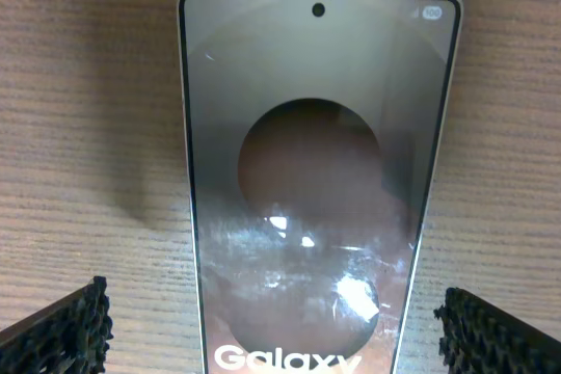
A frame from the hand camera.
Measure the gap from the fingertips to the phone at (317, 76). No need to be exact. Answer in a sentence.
The separation between the fingertips and the phone at (317, 76) measures 66 mm.
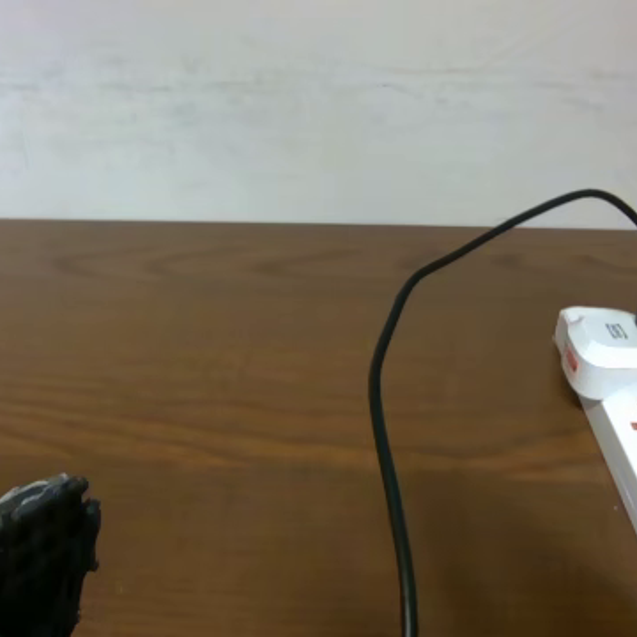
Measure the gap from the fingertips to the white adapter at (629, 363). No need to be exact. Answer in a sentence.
The separation between the fingertips and the white adapter at (629, 363) measures 283 mm.
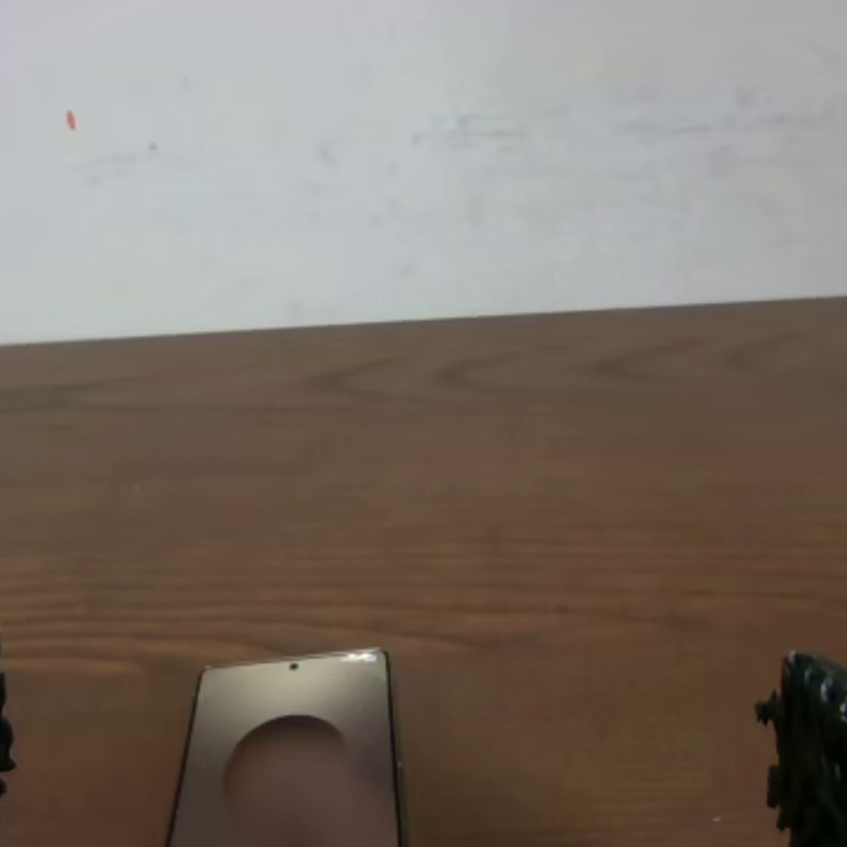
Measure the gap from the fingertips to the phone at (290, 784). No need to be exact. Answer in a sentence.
The separation between the fingertips and the phone at (290, 784) measures 203 mm.
